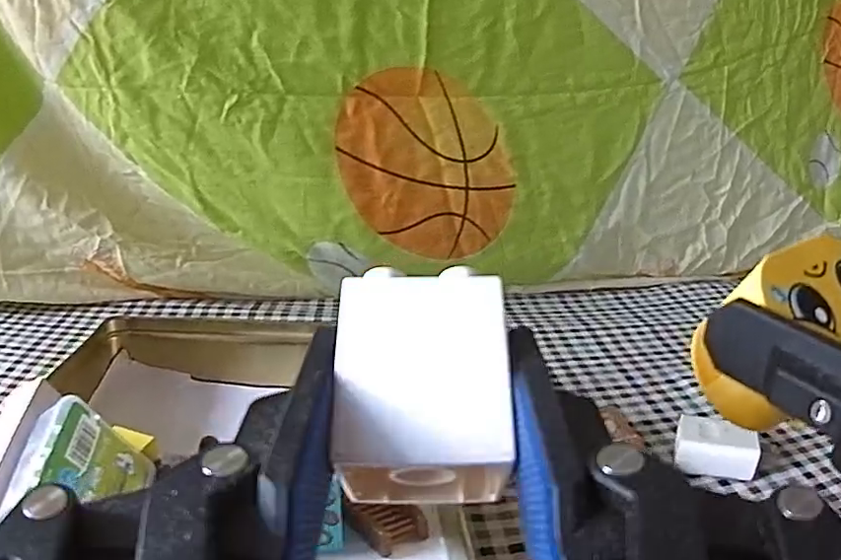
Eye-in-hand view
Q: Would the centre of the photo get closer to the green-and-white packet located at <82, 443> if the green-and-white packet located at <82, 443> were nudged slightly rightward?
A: yes
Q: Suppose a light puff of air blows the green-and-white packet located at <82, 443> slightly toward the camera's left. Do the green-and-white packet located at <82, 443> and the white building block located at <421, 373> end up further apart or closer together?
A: further apart
